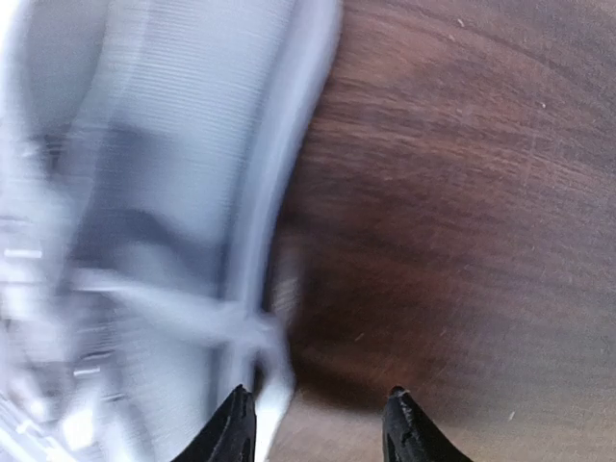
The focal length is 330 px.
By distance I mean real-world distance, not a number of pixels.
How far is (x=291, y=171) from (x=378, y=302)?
4.8 centimetres

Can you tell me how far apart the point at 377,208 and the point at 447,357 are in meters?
0.055

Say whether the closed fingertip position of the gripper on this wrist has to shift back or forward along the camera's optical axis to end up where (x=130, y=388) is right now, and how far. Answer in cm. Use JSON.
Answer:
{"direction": "forward", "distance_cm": 1.8}

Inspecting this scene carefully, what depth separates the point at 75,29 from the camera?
0.309 feet

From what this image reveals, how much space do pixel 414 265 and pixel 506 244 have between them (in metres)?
0.030

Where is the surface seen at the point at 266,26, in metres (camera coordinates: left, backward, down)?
(0.015, -0.091, -0.065)

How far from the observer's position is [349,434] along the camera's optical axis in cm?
10.7

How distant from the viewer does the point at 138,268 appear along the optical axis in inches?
4.14

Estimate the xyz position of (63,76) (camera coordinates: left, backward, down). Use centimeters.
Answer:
(10.2, -9.7, -6.2)

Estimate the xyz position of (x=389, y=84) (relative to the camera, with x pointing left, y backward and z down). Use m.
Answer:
(-0.023, -0.088, -0.043)

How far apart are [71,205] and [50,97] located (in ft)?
0.160

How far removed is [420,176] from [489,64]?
4.3 cm

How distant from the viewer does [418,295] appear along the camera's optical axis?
95 millimetres

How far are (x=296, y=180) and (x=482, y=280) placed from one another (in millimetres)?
65

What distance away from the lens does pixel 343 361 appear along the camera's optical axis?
103 mm

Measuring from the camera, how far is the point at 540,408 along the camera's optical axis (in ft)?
0.300

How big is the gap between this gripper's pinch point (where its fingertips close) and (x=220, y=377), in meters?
0.040

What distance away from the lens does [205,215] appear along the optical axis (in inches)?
4.02

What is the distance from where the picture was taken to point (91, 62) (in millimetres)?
97

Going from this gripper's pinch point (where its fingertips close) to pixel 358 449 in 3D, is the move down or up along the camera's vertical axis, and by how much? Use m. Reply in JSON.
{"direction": "down", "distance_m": 0.033}

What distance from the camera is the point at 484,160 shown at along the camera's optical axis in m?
0.086

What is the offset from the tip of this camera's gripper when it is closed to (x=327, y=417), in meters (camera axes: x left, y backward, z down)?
(-0.004, -0.016, 0.016)
